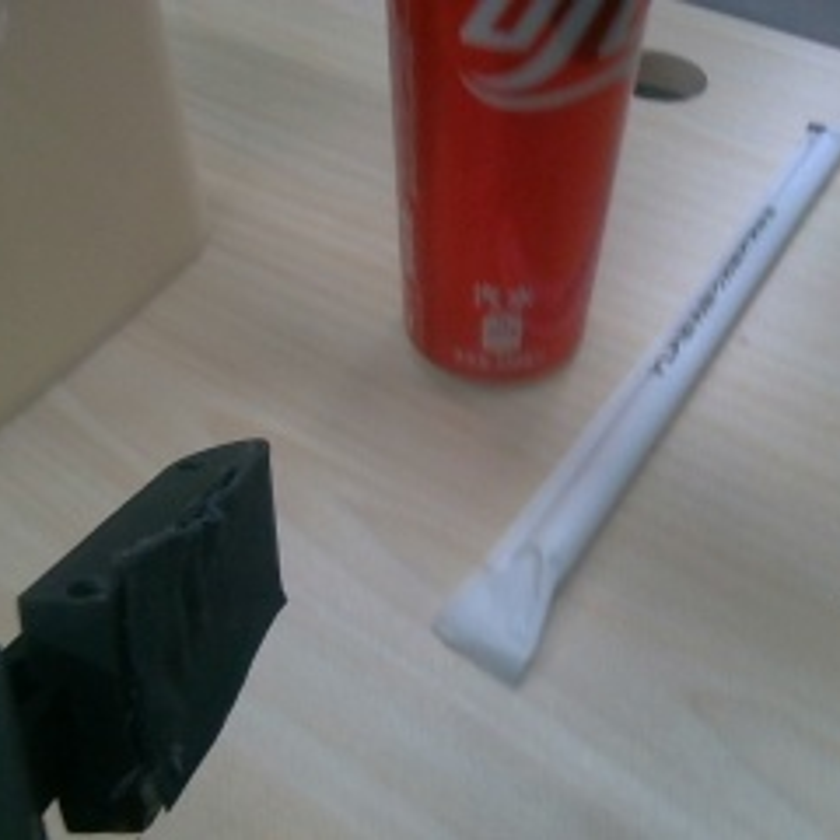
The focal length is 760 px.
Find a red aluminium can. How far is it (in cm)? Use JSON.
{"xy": [512, 68], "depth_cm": 15.1}
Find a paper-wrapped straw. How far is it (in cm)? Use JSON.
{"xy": [491, 621], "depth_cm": 18.2}
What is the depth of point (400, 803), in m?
0.158
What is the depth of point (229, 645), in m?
0.083
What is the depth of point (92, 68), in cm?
18.7
